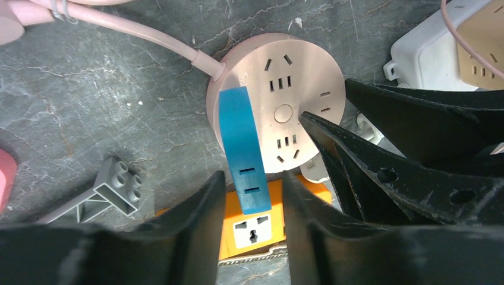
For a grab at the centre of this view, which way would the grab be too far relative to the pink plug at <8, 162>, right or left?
right

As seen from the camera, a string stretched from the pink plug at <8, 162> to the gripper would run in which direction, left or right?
right

